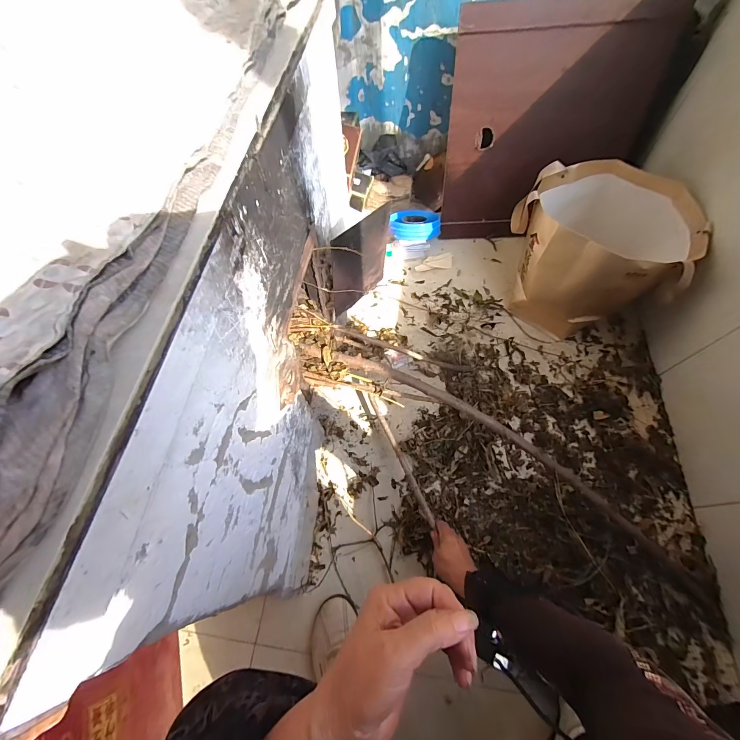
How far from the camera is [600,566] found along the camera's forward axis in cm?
64.0

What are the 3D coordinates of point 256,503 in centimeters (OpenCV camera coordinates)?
(-14.0, 16.5, 41.2)

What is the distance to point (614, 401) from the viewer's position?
798mm

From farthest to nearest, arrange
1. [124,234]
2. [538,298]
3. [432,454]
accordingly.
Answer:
[538,298]
[432,454]
[124,234]

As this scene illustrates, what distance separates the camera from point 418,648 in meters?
0.20

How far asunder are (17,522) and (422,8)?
1.18 meters

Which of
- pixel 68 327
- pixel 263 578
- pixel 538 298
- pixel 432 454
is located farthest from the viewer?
pixel 538 298

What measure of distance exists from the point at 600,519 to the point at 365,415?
0.54 m

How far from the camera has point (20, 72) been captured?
26.1 cm

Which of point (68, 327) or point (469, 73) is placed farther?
point (469, 73)

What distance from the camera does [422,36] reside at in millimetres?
846

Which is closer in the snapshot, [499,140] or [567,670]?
[567,670]

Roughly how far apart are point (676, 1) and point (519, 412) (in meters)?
0.95

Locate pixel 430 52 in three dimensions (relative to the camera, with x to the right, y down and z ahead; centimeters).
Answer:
(15.7, -82.7, 87.0)

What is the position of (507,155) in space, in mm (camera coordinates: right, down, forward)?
(380, -595, 925)

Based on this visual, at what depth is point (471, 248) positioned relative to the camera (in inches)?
41.76

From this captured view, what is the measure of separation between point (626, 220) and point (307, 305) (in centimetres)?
83.5

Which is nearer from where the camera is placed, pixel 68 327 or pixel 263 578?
pixel 68 327

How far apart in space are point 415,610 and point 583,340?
34.53 inches

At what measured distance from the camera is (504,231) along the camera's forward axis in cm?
105.2

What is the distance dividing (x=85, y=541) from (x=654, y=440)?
1.00m

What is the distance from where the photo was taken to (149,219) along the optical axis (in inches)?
9.56

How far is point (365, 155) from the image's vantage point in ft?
3.44
